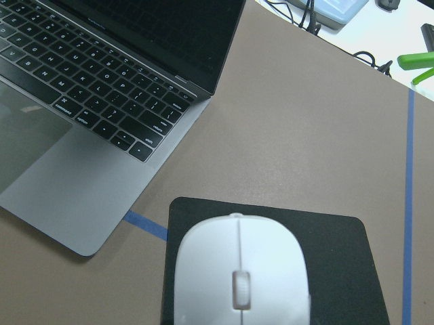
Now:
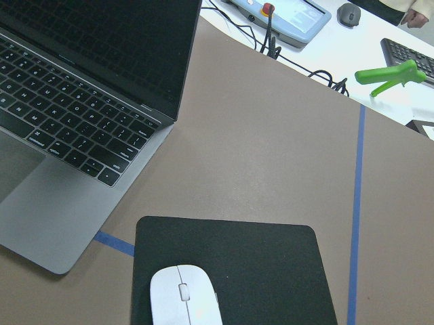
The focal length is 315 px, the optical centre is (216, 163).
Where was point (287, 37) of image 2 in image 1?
[325, 18]
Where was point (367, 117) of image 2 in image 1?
[416, 103]
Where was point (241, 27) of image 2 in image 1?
[273, 4]
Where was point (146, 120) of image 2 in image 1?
[180, 92]
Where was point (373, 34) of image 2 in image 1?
[412, 19]
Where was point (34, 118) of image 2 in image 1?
[61, 83]
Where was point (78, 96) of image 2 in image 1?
[108, 63]
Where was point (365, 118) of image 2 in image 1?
[414, 103]
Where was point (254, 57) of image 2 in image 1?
[295, 33]
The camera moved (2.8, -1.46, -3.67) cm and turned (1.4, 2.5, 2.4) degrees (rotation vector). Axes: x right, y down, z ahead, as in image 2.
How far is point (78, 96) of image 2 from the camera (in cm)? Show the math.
In image 1: (108, 63)
Lens distortion: small
Corrected for the turn = (108, 63) rotated by (-1.4, -2.5, -2.4) degrees = (89, 75)
Disparity in y = 75 - 96 = -21 px
Pixels from centre = 75 - 163 = -88 px
Depth = (focal length × move down - pixels from centre × move ahead) / disparity = (315 × (-1.46) - (-88) × (-3.67)) / (-21) = (-459.9 - 322.96) / (-21) = -782.86 / (-21) = 37.3 cm
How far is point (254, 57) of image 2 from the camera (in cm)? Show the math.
In image 1: (295, 33)
Lens distortion: small
Corrected for the turn = (295, 33) rotated by (-1.4, -2.5, -2.4) degrees = (275, 40)
Disparity in x = 275 - 254 = 21 px
Pixels from centre = 275 - 216 = 59 px
Depth = (focal length × move right - pixels from centre × move ahead) / disparity = (315 × 2.8 - 59 × (-3.67)) / 21 = (882 - (-216.53)) / 21 = 1098.53 / 21 = 52.3 cm
